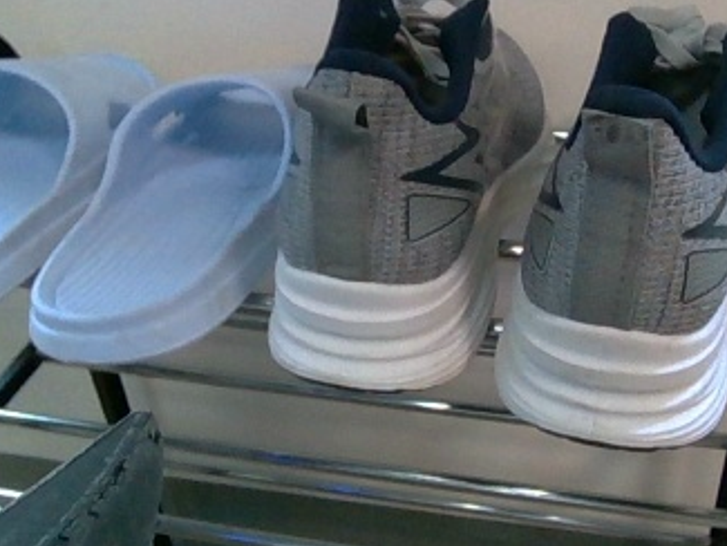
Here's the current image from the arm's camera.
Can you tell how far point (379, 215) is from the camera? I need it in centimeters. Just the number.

30.9

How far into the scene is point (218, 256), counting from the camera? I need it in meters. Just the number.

0.368

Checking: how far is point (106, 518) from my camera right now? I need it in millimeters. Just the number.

87

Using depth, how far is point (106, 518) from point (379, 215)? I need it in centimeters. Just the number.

22.8

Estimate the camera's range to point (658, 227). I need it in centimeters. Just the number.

27.0

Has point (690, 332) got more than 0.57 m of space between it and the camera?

no

